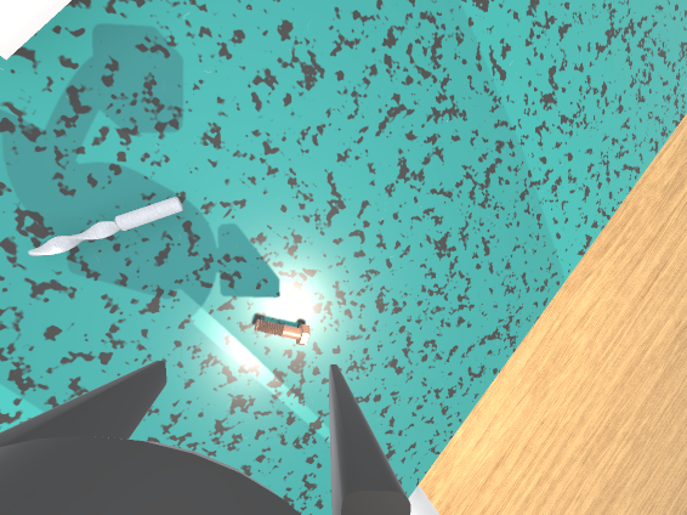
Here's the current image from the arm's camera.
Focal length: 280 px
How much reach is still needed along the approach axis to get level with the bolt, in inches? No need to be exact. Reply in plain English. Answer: Along the gripper's pointing direction, the bolt lies ahead of the fingertips by 2 inches.
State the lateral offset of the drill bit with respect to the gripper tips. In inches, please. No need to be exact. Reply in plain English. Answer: The off-center distance of the drill bit from the gripper centerline is 3 inches left.
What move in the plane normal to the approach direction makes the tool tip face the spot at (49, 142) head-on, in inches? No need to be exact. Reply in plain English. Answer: The planar move that aligns the end effector with the spot at (49, 142) is 4 inches left and 4 inches up.
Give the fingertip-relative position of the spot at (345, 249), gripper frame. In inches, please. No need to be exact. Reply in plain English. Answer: From the current fingertip position, the spot at (345, 249) is reached by moving 2 inches right, 2 inches up and 3 inches forward.
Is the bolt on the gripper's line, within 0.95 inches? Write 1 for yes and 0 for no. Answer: 1
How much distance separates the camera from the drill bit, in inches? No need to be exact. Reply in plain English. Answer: The drill bit has a depth from the camera of 6 inches.
